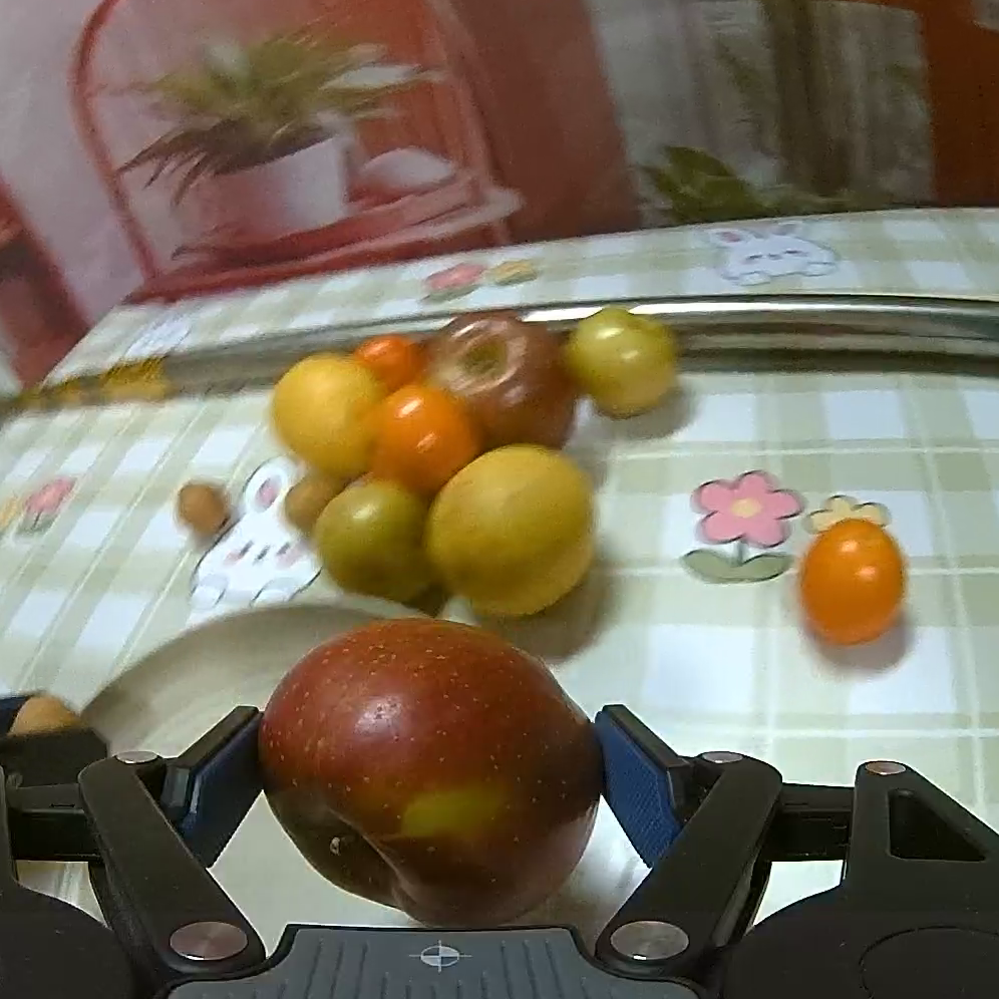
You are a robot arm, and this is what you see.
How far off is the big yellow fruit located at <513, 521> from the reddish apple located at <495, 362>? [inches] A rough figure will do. About 3in.
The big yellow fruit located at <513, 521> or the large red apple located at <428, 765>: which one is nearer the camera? The large red apple.
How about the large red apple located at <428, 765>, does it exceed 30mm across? Yes.
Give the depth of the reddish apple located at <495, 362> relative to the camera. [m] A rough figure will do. About 0.28m.
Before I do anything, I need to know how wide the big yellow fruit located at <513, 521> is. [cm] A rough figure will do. About 5cm.
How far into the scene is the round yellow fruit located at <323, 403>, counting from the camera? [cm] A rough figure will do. About 32cm.
